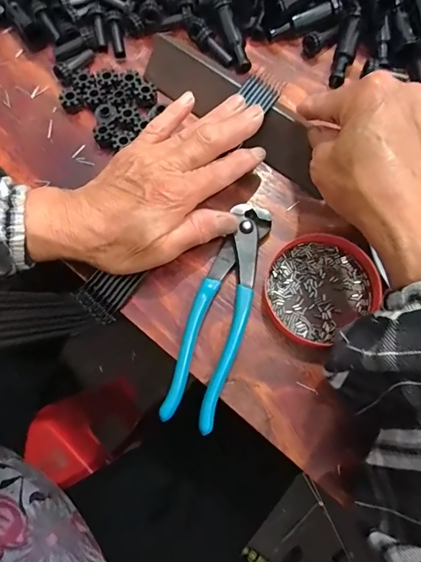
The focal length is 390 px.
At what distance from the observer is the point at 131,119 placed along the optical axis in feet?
1.06

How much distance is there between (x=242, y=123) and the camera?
0.28 m

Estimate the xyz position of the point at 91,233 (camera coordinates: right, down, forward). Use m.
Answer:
(-0.079, -0.031, 0.258)

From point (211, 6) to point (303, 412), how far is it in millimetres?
350

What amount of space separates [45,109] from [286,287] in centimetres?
26.2

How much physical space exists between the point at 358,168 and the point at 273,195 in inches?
4.58

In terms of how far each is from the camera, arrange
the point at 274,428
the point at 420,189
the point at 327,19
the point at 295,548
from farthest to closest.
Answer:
1. the point at 295,548
2. the point at 327,19
3. the point at 274,428
4. the point at 420,189

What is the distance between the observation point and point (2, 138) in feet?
1.10

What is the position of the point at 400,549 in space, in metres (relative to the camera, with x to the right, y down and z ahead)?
(0.086, 0.121, 0.174)

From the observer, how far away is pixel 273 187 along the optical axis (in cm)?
31.9

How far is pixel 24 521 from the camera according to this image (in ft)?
0.78

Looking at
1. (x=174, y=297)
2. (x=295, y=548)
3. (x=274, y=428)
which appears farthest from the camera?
(x=295, y=548)

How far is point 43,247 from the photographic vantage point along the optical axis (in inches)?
10.06

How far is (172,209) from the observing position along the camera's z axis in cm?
25.8

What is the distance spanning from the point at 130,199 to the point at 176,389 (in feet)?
0.43

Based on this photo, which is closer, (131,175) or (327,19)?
(131,175)

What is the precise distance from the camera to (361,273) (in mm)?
289

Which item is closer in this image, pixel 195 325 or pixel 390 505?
pixel 390 505

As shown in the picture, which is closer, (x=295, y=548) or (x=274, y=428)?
(x=274, y=428)

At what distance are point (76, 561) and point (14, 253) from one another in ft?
0.63

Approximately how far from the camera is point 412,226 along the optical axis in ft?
0.61

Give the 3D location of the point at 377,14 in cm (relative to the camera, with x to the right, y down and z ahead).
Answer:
(14.4, -22.9, 33.3)

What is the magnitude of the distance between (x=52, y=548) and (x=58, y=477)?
1.012 feet
